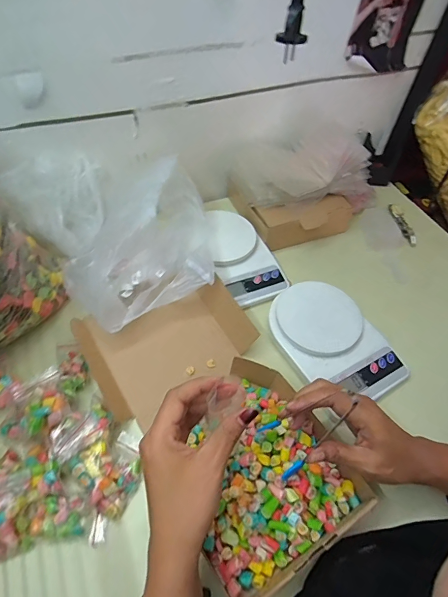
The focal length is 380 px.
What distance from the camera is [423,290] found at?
23.70 inches

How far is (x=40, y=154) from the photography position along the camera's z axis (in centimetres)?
48.8

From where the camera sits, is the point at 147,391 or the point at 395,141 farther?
the point at 395,141

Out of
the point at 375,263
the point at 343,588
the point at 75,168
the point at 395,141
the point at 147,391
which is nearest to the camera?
the point at 343,588

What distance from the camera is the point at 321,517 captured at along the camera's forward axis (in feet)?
1.240

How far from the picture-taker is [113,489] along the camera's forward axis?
15.22 inches

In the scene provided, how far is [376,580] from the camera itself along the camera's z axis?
0.911 feet

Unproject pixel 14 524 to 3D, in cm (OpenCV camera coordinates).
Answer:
(-20.0, 21.5, 36.0)

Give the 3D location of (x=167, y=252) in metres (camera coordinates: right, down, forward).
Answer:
(-0.078, -0.065, 0.528)

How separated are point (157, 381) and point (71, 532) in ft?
0.578

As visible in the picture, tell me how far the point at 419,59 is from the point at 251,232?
409 millimetres

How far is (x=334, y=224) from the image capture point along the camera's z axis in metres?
0.622

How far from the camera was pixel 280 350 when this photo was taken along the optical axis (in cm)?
50.5

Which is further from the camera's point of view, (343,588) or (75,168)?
(75,168)

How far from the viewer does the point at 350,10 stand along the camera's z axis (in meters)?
0.529

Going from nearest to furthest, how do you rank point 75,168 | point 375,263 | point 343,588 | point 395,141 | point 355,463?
point 343,588 → point 355,463 → point 75,168 → point 375,263 → point 395,141

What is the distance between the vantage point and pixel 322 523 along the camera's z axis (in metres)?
0.375

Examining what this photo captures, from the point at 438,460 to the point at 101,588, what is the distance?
13.49 inches

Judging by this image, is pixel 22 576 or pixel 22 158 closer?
pixel 22 576

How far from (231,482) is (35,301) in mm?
313

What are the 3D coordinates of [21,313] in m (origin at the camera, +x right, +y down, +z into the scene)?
(-0.240, 0.017, 0.447)

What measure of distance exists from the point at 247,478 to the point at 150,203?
334 mm

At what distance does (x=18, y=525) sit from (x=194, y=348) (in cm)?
25.8
